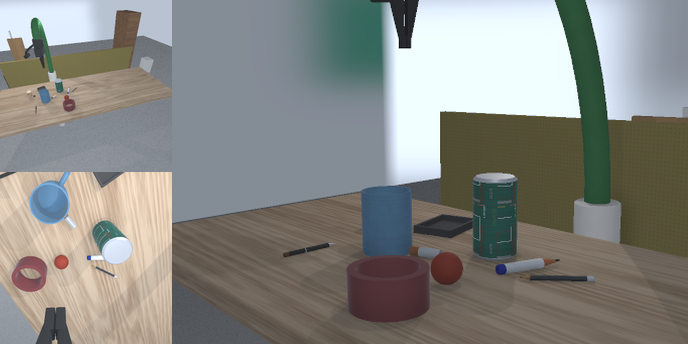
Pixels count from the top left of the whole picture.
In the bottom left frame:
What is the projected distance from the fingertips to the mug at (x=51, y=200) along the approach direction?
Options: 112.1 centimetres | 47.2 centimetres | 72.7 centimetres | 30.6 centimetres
30.6 centimetres
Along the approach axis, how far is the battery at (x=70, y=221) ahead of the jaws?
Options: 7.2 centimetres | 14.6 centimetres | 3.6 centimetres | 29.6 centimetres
29.6 centimetres
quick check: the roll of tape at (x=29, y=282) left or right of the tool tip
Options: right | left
left
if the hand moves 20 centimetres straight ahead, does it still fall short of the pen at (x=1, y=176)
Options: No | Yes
Yes
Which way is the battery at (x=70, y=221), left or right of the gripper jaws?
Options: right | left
right
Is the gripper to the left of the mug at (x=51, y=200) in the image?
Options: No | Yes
No
